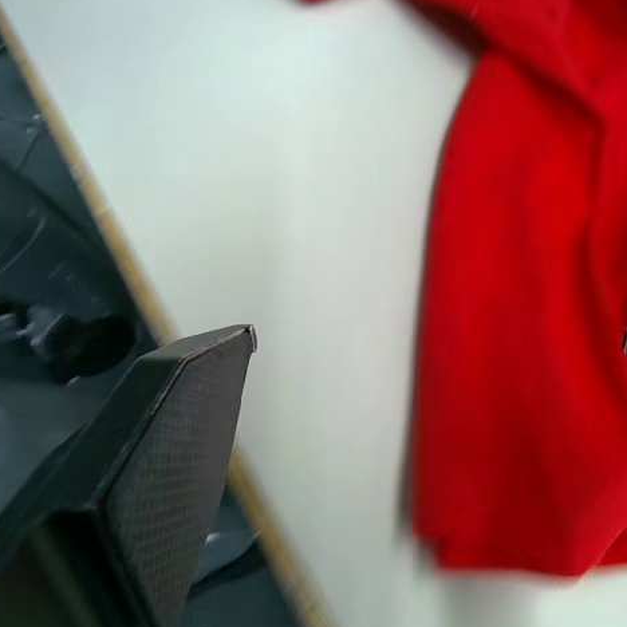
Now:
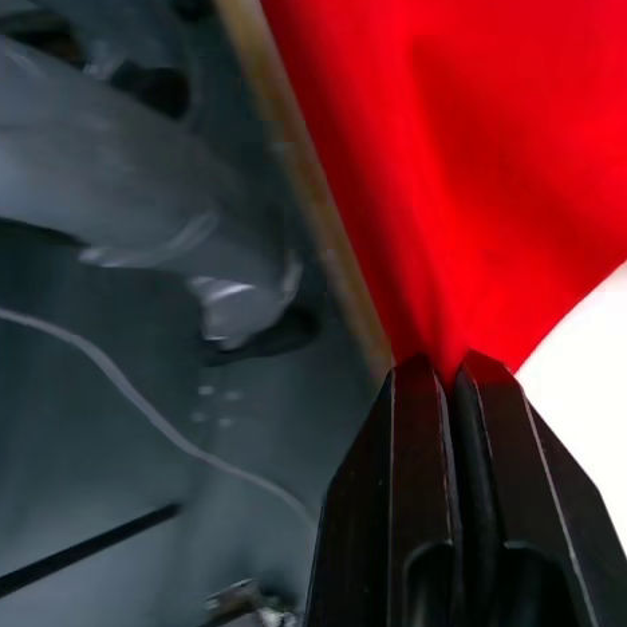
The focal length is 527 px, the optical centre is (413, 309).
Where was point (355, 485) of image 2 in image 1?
on the gripper
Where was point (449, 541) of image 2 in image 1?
on the gripper
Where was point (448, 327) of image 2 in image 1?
moved
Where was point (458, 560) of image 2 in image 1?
on the gripper
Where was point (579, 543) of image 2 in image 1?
on the gripper
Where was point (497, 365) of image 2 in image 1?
on the gripper
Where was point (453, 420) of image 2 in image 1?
on the gripper
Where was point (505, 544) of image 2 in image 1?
on the gripper
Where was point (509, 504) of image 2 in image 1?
on the gripper
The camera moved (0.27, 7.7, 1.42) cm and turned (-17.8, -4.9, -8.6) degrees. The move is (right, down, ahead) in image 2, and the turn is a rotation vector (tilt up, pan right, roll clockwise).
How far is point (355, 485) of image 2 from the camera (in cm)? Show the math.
In image 1: it moves with the camera, so can't triangulate
Depth ≈ 6.2 cm
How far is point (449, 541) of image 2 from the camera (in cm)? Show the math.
In image 1: it moves with the camera, so can't triangulate
Depth ≈ 5.5 cm
